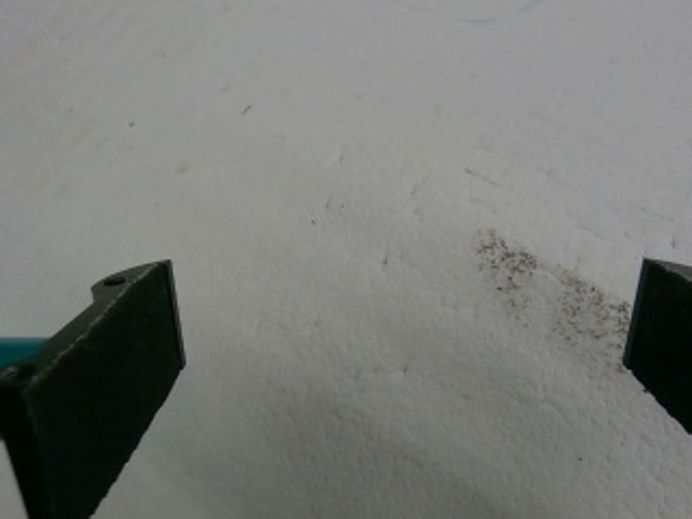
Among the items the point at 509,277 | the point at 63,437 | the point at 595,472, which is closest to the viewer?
the point at 63,437

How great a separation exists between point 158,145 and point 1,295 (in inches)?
2.81

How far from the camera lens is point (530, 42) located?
17.9 cm

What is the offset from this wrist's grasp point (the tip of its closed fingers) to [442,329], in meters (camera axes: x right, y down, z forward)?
(0.018, 0.014, 0.025)

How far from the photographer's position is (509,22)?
0.603 ft

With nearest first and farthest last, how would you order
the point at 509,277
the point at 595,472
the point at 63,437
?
the point at 63,437 < the point at 595,472 < the point at 509,277

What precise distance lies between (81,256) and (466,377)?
12.9 cm

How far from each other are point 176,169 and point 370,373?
0.324 feet

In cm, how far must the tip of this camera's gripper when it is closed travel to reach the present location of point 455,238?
4.5

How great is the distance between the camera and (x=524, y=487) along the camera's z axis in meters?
0.119

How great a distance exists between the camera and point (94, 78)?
188mm

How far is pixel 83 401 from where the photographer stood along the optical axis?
65 mm

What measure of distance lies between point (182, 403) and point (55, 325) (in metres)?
0.051

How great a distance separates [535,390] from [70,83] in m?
0.203

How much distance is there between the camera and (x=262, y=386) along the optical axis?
0.135 metres

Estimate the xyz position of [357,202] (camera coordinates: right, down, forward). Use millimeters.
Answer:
(4, -19, 156)

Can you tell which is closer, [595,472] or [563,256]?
[595,472]

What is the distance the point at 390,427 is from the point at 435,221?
6.5 centimetres

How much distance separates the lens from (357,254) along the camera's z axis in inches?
5.86

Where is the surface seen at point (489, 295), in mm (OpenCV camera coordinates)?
(43, 11, 140)

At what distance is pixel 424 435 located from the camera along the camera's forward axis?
12.6 centimetres

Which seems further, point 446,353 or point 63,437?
point 446,353

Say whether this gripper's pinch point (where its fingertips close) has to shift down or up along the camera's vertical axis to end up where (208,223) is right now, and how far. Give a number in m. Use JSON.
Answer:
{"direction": "up", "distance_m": 0.018}

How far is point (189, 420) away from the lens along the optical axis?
0.133 meters

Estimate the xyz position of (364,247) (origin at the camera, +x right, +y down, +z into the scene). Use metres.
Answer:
(0.006, -0.004, 0.150)

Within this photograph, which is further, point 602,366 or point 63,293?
point 63,293

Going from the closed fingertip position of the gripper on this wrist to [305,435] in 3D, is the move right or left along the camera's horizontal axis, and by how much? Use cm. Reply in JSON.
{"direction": "left", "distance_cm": 2.1}
